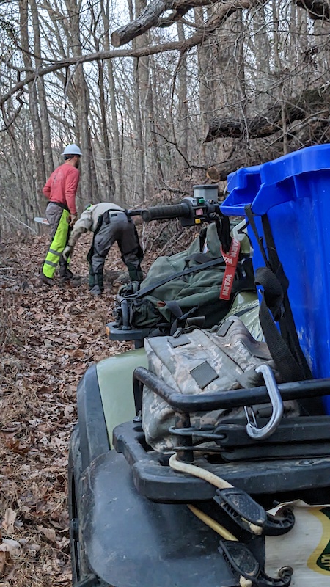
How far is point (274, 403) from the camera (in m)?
1.25
